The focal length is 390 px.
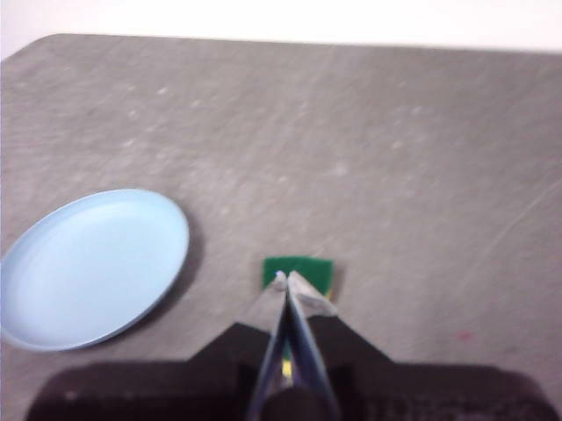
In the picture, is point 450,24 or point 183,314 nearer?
point 183,314

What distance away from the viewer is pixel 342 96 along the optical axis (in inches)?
24.45

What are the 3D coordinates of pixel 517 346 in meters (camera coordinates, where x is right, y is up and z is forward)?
(0.194, -0.116, 0.336)

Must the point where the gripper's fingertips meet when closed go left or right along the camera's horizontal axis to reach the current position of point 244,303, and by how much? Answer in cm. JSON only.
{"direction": "left", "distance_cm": 4.3}

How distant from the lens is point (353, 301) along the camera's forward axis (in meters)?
0.380

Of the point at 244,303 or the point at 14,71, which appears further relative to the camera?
the point at 14,71

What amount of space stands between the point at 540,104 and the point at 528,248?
0.878ft

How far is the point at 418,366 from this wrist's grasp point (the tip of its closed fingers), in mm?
78

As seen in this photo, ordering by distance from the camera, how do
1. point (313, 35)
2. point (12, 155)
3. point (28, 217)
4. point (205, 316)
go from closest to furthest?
point (205, 316), point (28, 217), point (12, 155), point (313, 35)

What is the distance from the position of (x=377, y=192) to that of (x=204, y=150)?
0.251 m

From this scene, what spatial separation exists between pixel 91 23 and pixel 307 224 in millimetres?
750

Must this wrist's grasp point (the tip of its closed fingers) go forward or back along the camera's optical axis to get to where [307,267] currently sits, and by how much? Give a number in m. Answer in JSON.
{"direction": "forward", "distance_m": 0.230}

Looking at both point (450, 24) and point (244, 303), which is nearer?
point (244, 303)

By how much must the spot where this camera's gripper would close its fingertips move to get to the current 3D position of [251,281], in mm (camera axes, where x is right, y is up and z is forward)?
(-37, -48, 273)

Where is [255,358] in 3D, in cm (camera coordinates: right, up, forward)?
(-0.7, -3.0, 8.0)

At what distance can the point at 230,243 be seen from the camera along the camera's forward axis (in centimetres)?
44.4

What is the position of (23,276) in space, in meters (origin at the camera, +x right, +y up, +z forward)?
(-0.285, -0.073, 0.428)

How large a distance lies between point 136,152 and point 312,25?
403mm

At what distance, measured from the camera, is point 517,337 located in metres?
0.341

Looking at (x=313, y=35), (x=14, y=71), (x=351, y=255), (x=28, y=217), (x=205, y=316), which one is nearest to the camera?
(x=205, y=316)

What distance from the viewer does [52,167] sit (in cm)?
56.9

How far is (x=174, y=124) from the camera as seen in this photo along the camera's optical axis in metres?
0.616

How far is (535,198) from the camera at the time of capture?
44.2 centimetres

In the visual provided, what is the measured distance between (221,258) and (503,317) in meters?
0.278

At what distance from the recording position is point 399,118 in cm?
56.8

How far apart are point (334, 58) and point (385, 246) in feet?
1.390

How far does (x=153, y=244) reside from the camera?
44.5 cm
